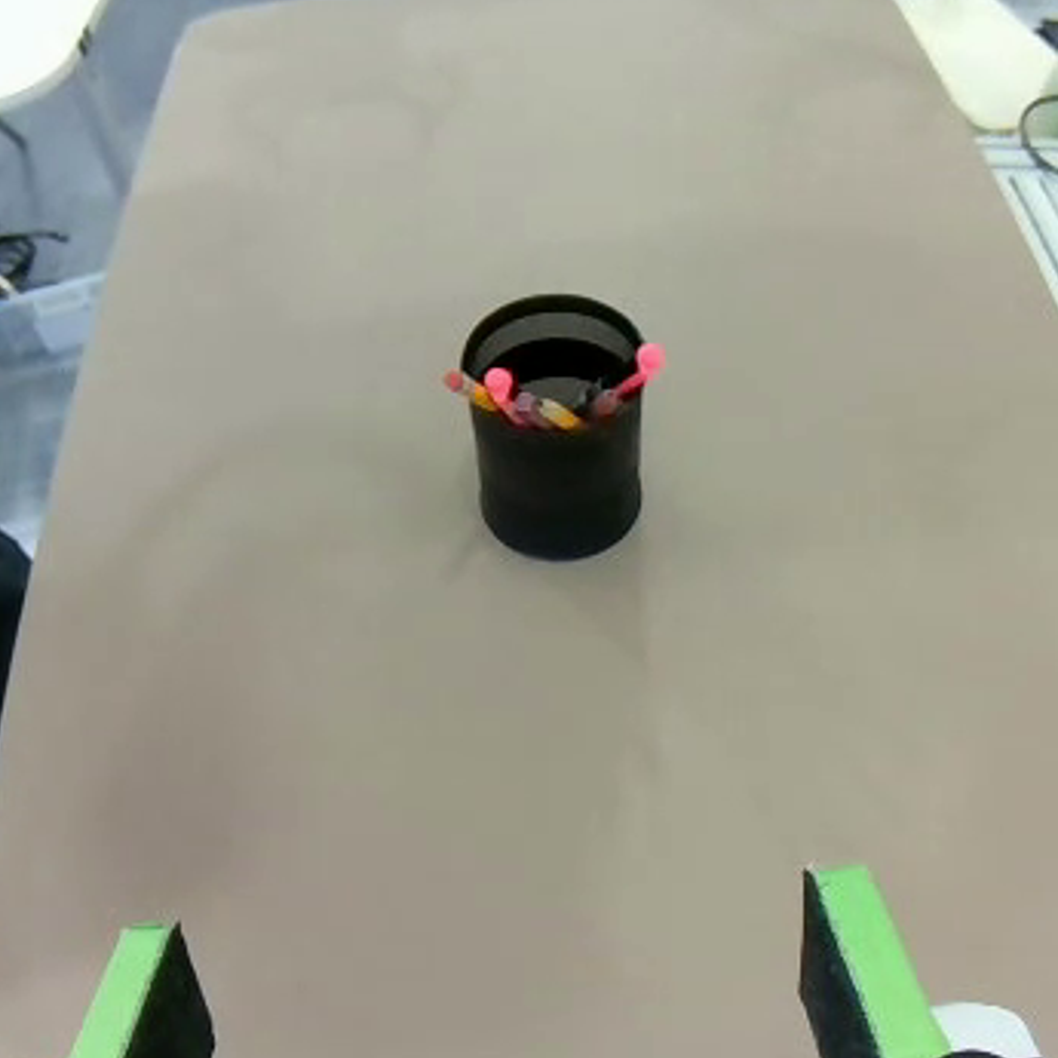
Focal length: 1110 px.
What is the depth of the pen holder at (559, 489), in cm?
52.5
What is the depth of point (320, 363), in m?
0.62
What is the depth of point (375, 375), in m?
0.61
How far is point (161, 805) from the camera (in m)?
0.49
